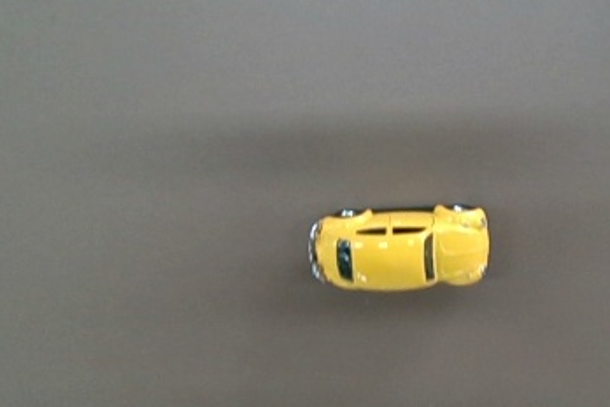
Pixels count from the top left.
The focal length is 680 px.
max dimension of the yellow beetle car = 0.11 m.
